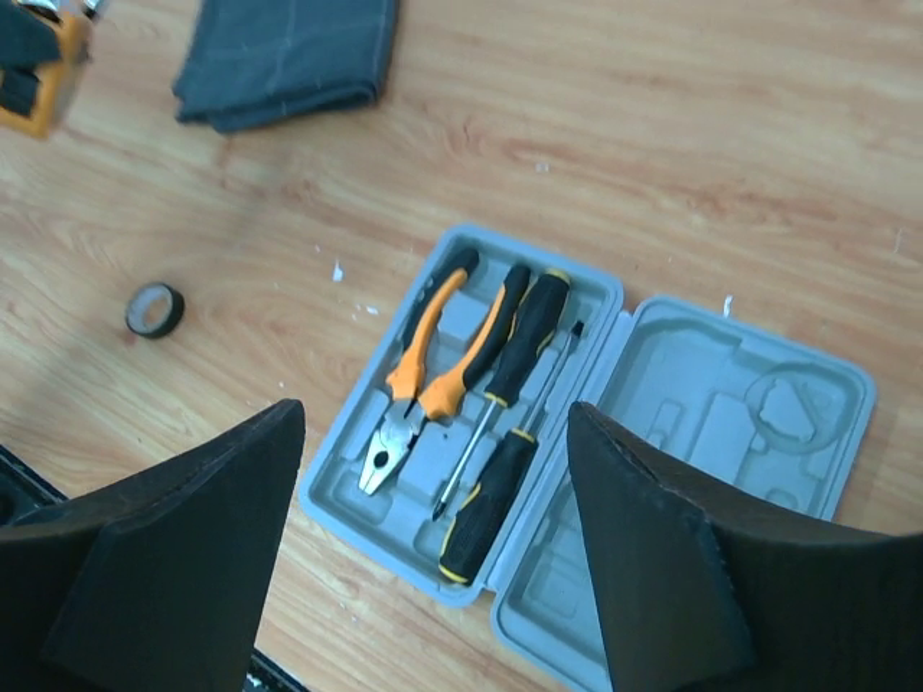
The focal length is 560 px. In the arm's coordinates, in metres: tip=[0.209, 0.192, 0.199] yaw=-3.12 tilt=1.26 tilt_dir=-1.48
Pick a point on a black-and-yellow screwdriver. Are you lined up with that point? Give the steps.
Black-and-yellow screwdriver: pixel (479, 519)
Where the gripper would land if lowered straight down: (514, 492)
Error right in the image ≈ -0.018 m
Error up in the image ≈ -0.014 m
Image right, in the arm's axes = (cos(yaw), sin(yaw)) = (cos(-3.12), sin(-3.12)) = (-1.000, -0.022)
Image up, in the arm's axes = (-sin(yaw), cos(yaw)) = (0.022, -1.000)
Move = error right * image right + error up * image up = -0.018 * (-1.000, -0.022) + (-0.014) * (0.022, -1.000) = (0.018, 0.014) m
New position = tip + move = (0.209, 0.192) + (0.018, 0.014) = (0.227, 0.206) m
Length of the move = sqrt(0.018^2 + 0.014^2) = 0.023 m
Lined up (within 0.02 m)? 0.023 >= 0.02, so no
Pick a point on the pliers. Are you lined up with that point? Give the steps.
Pliers: pixel (414, 407)
Where the gripper would land if lowered straight down: (514, 492)
Error right in the image ≈ -0.056 m
Error up in the image ≈ 0.049 m
Image right, in the arm's axes = (cos(yaw), sin(yaw)) = (cos(-3.12), sin(-3.12)) = (-1.000, -0.022)
Image up, in the arm's axes = (-sin(yaw), cos(yaw)) = (0.022, -1.000)
Move = error right * image right + error up * image up = -0.056 * (-1.000, -0.022) + 0.049 * (0.022, -1.000) = (0.057, -0.048) m
New position = tip + move = (0.209, 0.192) + (0.057, -0.048) = (0.266, 0.144) m
Length of the move = sqrt(0.057^2 + (-0.048)^2) = 0.075 m
Lined up (within 0.02 m)? 0.075 >= 0.02, so no
